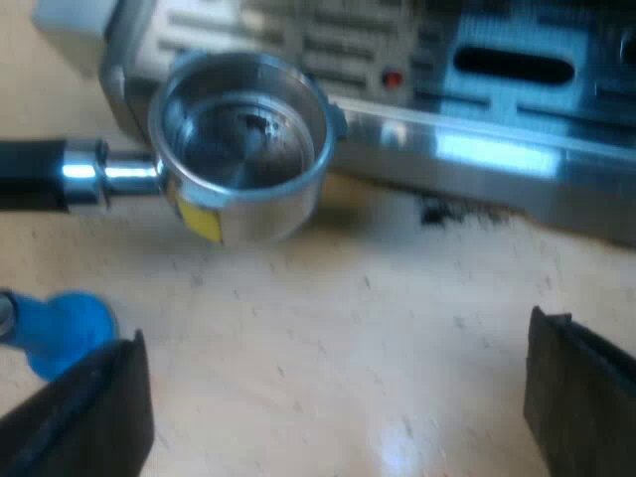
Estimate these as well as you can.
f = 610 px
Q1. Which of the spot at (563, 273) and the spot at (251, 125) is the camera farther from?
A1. The spot at (563, 273)

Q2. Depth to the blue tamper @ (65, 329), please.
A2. About 31.7 centimeters

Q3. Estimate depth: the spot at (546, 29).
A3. About 29.6 centimeters

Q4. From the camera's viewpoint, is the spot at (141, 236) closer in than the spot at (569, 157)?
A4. No

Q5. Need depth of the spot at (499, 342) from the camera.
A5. About 30.7 centimeters

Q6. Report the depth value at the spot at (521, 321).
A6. About 30.9 centimeters

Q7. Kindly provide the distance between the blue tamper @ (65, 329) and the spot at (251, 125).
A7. About 15.9 centimeters

